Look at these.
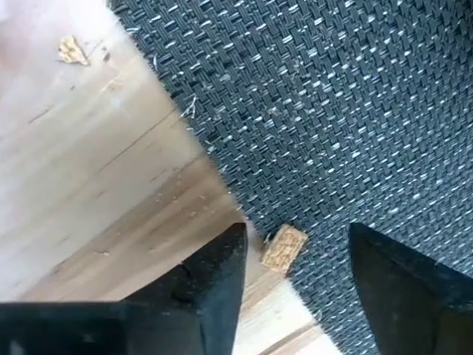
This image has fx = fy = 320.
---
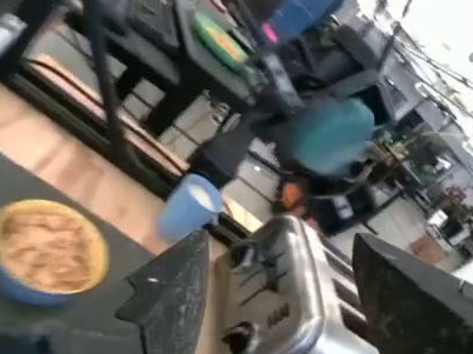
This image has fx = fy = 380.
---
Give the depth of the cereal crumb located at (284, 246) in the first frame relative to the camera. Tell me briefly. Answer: It's roughly 4.9 inches from the lens.
